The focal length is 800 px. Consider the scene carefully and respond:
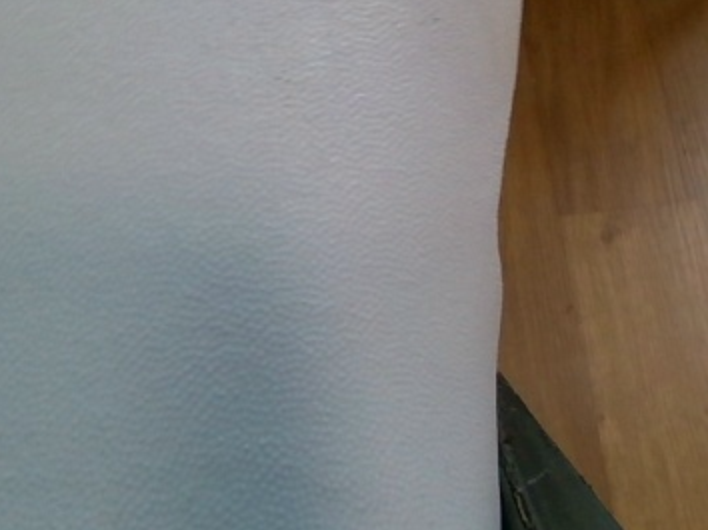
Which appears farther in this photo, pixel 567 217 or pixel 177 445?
pixel 567 217

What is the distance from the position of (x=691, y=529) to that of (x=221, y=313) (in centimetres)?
48.1

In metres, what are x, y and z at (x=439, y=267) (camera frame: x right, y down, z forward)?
(0.007, 0.000, 0.069)

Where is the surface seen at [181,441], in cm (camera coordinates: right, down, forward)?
(-1.3, 1.4, 6.3)

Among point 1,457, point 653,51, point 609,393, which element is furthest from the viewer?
point 653,51

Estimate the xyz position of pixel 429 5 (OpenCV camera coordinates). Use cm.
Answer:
(0.7, -2.4, 7.1)

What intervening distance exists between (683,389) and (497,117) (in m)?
0.48

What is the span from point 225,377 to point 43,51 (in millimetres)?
32

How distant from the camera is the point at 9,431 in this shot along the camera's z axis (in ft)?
0.21

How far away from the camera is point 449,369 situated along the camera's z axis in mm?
69

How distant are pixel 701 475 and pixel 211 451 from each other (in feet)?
1.60

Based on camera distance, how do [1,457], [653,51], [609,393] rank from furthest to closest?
[653,51]
[609,393]
[1,457]

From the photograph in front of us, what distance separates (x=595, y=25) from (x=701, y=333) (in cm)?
28.6

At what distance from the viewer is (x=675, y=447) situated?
0.49 metres

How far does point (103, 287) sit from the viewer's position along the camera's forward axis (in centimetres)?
6.4

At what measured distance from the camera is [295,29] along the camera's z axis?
6.9 cm

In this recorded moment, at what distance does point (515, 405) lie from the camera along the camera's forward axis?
0.08m

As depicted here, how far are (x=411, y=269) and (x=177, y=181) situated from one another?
2.1cm

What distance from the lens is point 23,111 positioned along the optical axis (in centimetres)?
6.7

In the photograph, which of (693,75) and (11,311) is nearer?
(11,311)

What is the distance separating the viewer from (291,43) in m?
0.07

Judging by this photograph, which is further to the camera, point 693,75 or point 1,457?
point 693,75

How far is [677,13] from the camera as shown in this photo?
0.65 metres
